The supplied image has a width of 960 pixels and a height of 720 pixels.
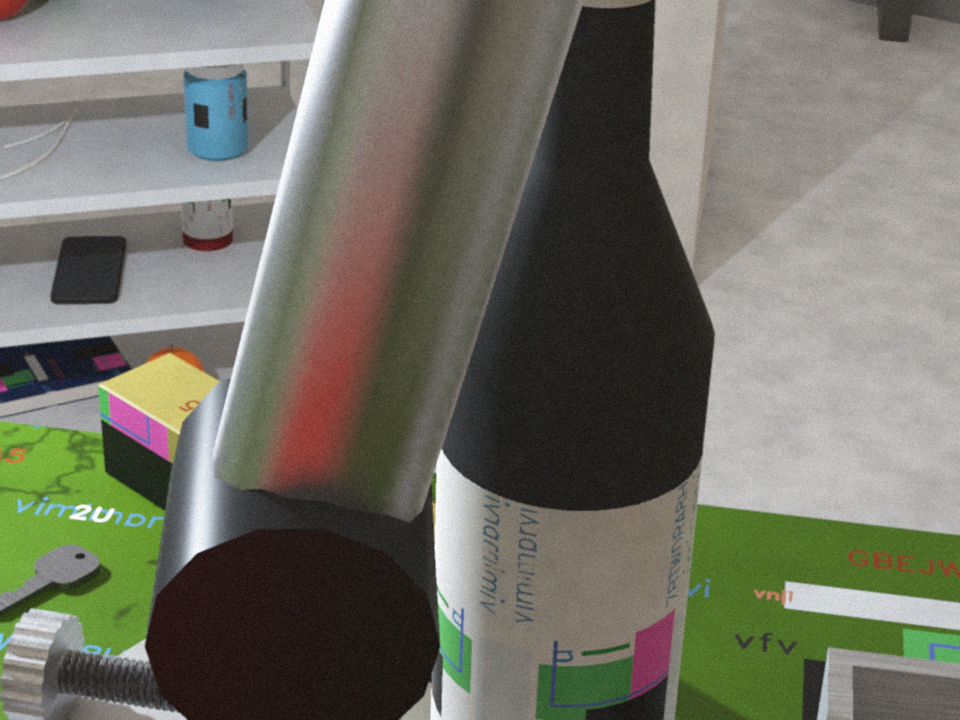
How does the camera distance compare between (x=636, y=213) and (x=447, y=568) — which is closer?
(x=636, y=213)

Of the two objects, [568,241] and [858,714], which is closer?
[568,241]

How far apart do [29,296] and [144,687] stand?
1408 mm

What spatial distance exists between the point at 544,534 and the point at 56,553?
28.4 cm

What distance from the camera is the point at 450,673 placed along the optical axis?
1.891 feet

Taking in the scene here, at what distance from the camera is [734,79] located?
2991mm

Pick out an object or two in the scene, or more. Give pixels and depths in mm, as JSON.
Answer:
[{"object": "bolt", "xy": [67, 671], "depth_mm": 654}]

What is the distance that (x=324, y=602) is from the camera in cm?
40.0

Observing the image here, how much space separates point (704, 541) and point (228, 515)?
0.402m

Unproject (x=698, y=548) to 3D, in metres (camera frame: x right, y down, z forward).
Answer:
(0.087, 0.075, 0.769)

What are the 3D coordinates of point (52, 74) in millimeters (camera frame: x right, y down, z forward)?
(-400, -267, 1817)

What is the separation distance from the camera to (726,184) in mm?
2661

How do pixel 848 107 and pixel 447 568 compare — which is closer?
pixel 447 568

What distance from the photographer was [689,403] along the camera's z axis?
524mm

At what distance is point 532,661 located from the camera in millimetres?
552

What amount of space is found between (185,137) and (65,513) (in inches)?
50.37

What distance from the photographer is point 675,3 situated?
2206 mm

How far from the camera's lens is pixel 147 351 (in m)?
2.191
